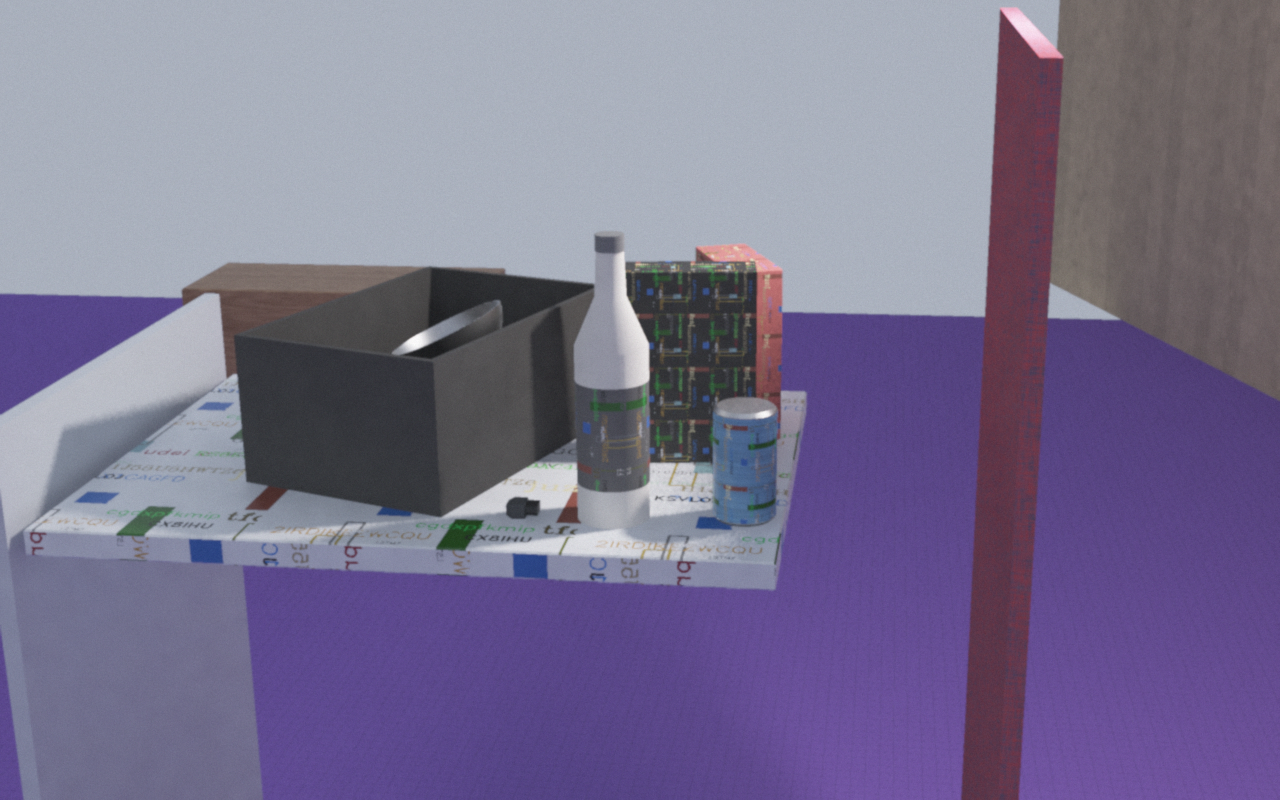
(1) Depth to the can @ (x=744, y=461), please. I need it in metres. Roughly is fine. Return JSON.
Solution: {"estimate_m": 1.7}
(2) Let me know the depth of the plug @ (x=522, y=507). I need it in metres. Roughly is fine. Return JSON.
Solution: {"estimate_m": 1.8}
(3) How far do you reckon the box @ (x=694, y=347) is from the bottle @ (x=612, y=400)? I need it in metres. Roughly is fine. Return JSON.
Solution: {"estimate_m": 0.2}
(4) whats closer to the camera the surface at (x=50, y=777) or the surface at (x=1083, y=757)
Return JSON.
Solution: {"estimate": "surface at (x=50, y=777)"}
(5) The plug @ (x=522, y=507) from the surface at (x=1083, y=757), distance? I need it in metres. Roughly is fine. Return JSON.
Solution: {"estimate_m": 1.8}
